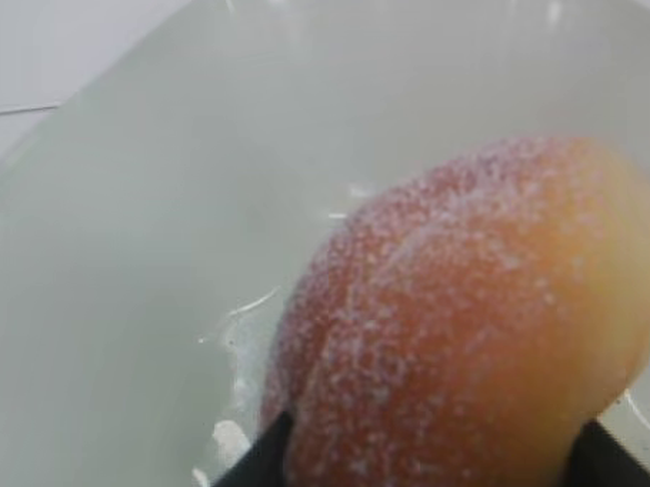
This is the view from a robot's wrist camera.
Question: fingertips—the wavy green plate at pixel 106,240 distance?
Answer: 9.9 centimetres

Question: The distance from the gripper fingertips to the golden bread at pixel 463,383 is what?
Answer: 3.7 centimetres

